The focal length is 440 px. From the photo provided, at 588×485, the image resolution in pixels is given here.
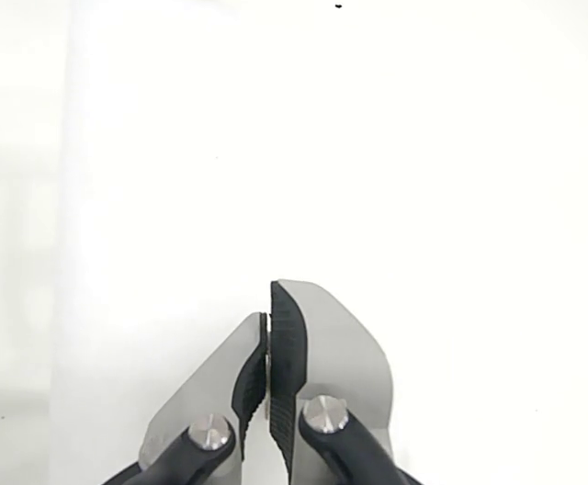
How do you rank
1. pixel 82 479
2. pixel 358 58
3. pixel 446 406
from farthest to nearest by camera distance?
pixel 358 58 → pixel 446 406 → pixel 82 479

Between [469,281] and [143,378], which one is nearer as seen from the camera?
[143,378]

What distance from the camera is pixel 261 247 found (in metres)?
0.209

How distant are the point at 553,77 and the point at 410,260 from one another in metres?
0.173

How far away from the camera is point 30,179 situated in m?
0.189

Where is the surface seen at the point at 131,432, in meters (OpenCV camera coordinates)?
(-0.066, 0.077, 0.165)

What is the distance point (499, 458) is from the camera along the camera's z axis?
21.0 centimetres

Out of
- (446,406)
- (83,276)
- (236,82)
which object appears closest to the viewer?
(83,276)

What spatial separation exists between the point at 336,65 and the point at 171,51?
0.088m

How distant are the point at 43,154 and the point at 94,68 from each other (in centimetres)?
5.1

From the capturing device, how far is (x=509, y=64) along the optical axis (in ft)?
0.979

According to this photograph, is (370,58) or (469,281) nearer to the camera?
(469,281)

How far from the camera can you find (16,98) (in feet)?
0.654

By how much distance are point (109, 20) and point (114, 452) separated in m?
0.208

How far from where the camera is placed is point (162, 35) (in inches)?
9.11

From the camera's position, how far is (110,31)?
0.735ft

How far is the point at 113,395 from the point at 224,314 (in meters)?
0.059

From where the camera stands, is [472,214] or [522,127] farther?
[522,127]

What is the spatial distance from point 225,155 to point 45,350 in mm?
122

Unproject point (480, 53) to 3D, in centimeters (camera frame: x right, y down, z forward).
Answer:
(11.2, -11.2, 29.4)

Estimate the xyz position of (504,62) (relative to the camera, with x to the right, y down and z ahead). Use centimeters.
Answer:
(12.8, -10.9, 29.8)

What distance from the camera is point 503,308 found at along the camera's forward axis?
0.240 metres

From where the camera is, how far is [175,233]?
19.9cm
